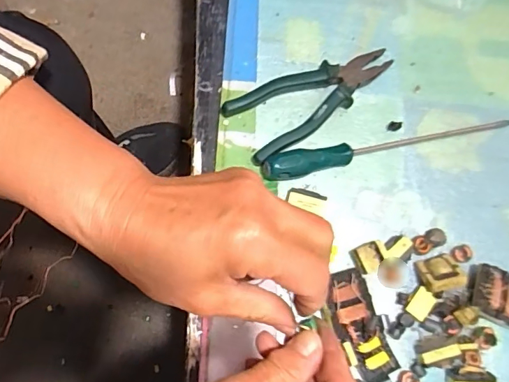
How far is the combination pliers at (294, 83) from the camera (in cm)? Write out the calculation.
Edge pixels: (221, 113), (392, 61)
True size across the line of sight ≈ 20.1 cm
Size in the image = √((392 − 221)² + (113 − 61)²) = 179 px
Focal length ≈ 450 px
Distance = focal length × true size / size in the image = 450 × 20.1 / 179 = 50.5 cm
